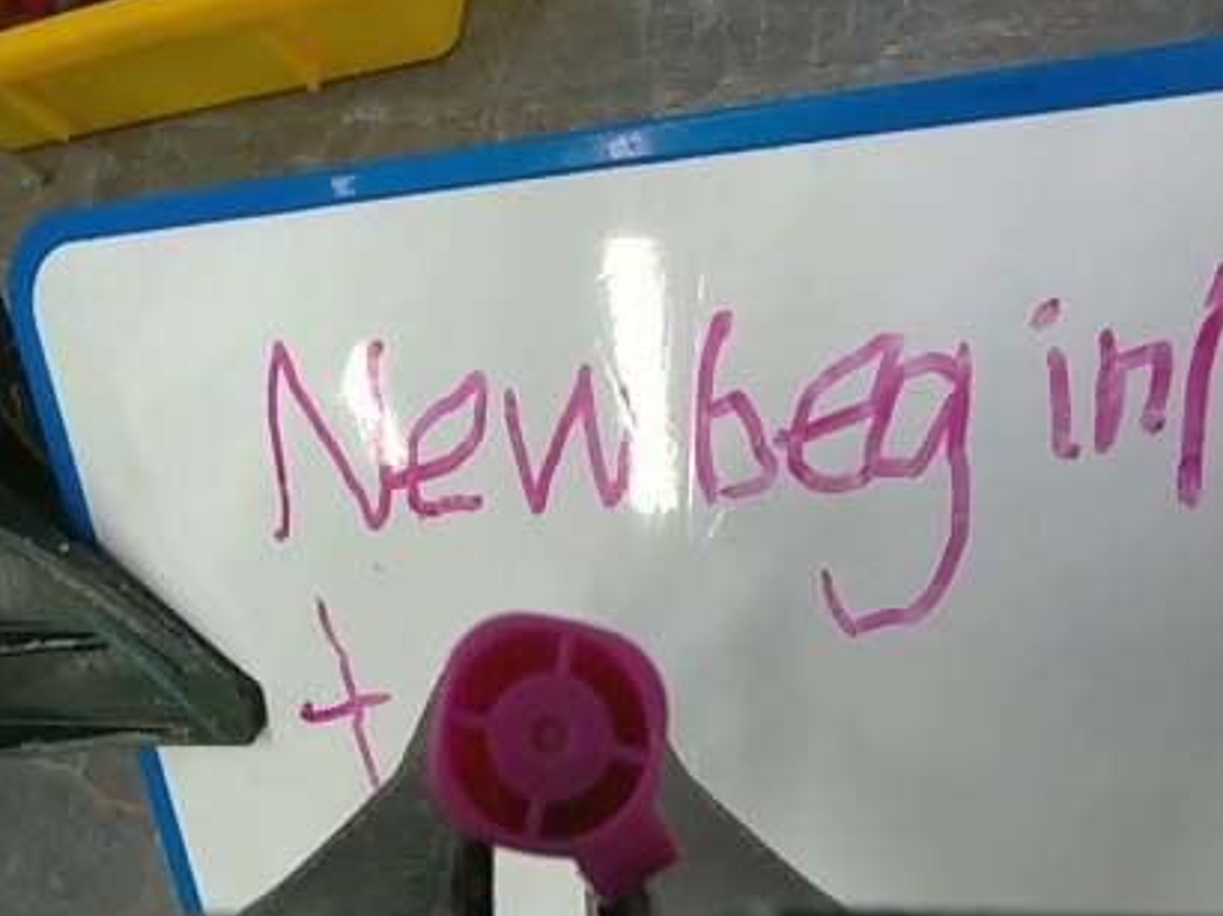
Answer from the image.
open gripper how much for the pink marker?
1.6 cm.
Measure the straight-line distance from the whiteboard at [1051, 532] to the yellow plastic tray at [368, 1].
28.7 cm.
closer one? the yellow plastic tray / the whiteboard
The whiteboard.
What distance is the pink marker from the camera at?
8.0 cm.
